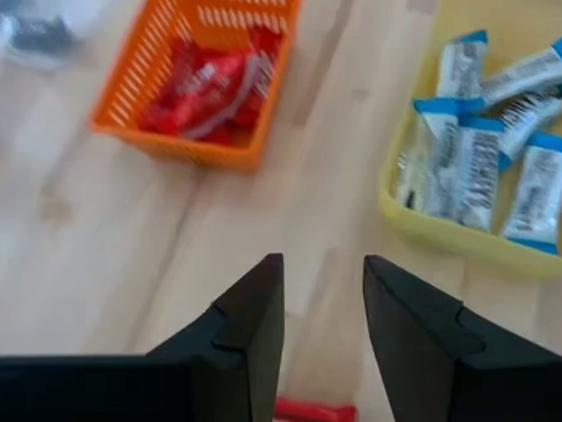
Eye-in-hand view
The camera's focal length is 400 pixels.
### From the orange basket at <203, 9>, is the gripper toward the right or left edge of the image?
right

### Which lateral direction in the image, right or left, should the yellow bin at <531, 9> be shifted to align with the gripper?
left

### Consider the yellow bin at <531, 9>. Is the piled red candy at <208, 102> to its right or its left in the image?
left

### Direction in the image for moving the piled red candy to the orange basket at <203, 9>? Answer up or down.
up

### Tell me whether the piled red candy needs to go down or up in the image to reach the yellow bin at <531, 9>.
up

